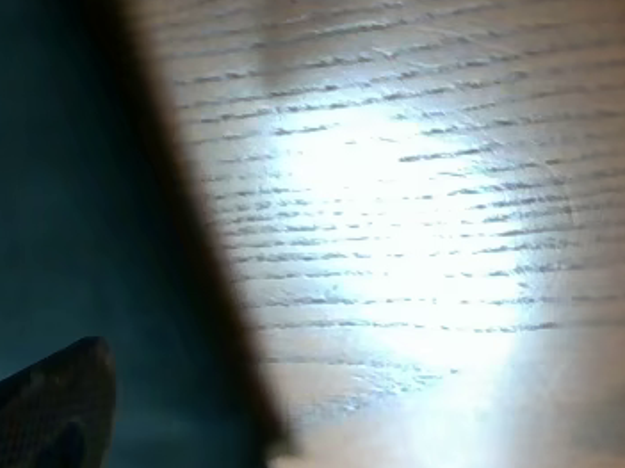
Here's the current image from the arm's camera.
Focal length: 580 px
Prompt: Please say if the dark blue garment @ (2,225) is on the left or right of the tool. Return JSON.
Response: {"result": "left"}

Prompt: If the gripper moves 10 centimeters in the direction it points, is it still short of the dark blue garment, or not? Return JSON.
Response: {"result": false}

